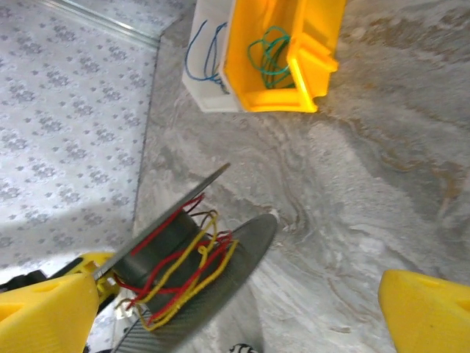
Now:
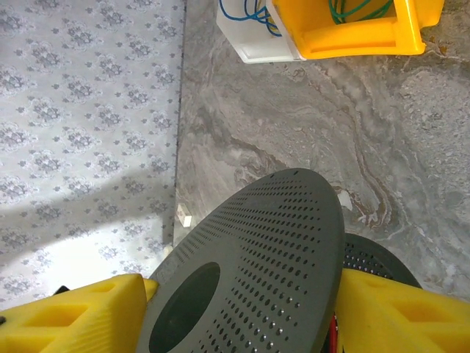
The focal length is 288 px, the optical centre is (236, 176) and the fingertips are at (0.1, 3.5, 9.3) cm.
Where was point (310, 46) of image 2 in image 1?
[249, 103]
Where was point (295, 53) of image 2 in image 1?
[239, 107]
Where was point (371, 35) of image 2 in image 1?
[285, 98]
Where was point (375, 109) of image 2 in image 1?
[293, 148]
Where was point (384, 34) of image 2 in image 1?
[293, 98]
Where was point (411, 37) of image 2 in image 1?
[306, 101]
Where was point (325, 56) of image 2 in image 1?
[260, 110]
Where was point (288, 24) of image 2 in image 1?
[234, 86]
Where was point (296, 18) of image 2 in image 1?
[239, 83]
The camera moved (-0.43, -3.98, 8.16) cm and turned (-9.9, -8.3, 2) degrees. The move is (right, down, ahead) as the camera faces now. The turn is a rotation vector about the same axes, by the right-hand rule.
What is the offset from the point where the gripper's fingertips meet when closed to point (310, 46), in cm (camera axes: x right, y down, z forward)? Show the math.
In image 1: (249, 103)
Lens distortion: small
With the camera's turn undone = (249, 103) rotated by (9.9, 8.3, -2) degrees = (290, 44)
Disparity in x = 290 - 310 = -20 px
Pixels from centre = 290 - 236 = 54 px
Depth = (focal length * move right - pixels from centre * move ahead) / disparity = (288 * (-0.43) - 54 * 8.16) / (-20) = (-123.84 - 440.64) / (-20) = -564.48 / (-20) = 28.2 cm
Right of the camera ≈ 7.3 cm
Down from the camera ≈ -12.9 cm
Offset = (right, down, depth) - fingertips = (7.3, -12.9, 28.2) - (0.1, 3.5, 9.3) = (7.2, -16.4, 18.9) cm
Would closing now pinch that exact spot? no
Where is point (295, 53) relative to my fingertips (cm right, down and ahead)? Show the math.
In image 1: (239, 107)
Lens distortion: small
With the camera's turn undone = (239, 107) rotated by (9.9, 8.3, -2) degrees = (279, 49)
Disparity in x = 279 - 295 = -16 px
Pixels from centre = 279 - 236 = 43 px
Depth = (focal length * move right - pixels from centre * move ahead) / disparity = (288 * (-0.43) - 43 * 8.16) / (-16) = (-123.84 - 350.88) / (-16) = -474.72 / (-16) = 29.7 cm
Right of the camera ≈ 6.2 cm
Down from the camera ≈ -12.8 cm
Offset = (right, down, depth) - fingertips = (6.2, -12.8, 29.7) - (0.1, 3.5, 9.3) = (6.1, -16.3, 20.4) cm
Would closing now pinch that exact spot? no
